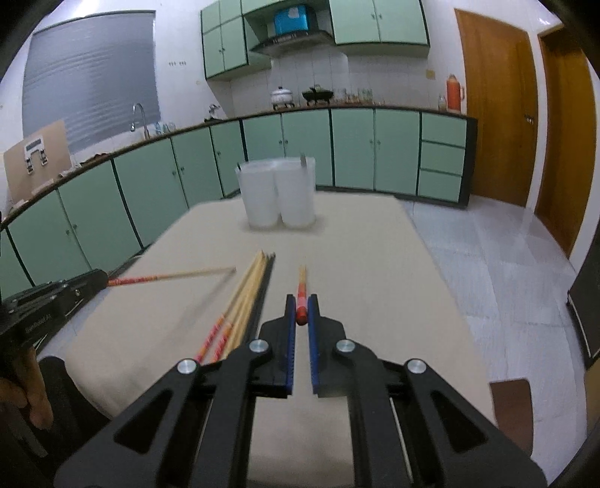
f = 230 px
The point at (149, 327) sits 10 inches from the camera.
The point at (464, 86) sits 53 inches from the camera.
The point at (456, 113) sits 47 inches from the camera.
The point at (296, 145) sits 77 inches from the camera.
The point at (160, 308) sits 11 inches from the camera.
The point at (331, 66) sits 72 inches from the camera.
